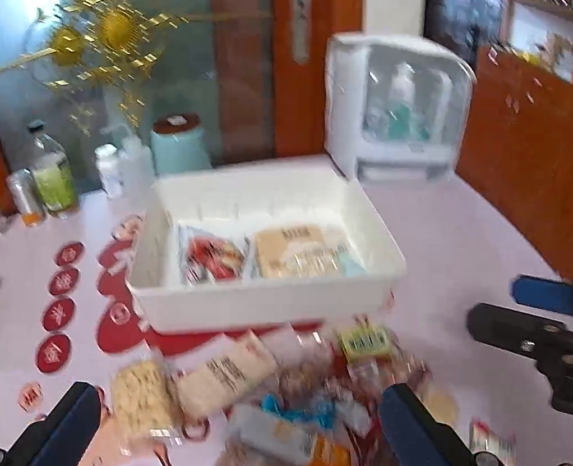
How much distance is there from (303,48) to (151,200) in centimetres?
44.7

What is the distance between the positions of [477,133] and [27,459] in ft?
8.364

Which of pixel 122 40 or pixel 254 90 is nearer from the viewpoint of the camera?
pixel 122 40

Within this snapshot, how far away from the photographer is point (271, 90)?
708mm

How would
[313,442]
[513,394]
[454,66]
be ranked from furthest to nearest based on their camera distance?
[454,66] > [513,394] > [313,442]

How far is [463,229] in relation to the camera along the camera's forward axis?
2.008ft

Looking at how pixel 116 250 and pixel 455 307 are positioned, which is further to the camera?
pixel 116 250

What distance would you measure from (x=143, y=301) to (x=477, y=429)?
398 mm

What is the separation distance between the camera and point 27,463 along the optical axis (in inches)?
1.93

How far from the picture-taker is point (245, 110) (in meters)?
0.724

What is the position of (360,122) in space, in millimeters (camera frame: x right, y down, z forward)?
(134, -197, 585)

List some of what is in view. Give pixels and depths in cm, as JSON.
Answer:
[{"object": "loose snack packets", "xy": [267, 426], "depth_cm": 27.1}, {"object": "table", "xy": [463, 246], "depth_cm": 56.8}, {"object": "white bin", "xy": [267, 302], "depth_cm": 37.5}]

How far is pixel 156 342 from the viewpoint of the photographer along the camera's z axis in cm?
38.1

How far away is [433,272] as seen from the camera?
1.672ft

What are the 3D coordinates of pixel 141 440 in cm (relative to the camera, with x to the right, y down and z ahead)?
(-13.6, 19.6, 26.5)

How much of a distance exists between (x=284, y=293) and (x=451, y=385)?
23.5 centimetres

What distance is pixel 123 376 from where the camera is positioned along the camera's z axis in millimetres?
309

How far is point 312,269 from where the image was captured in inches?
17.48
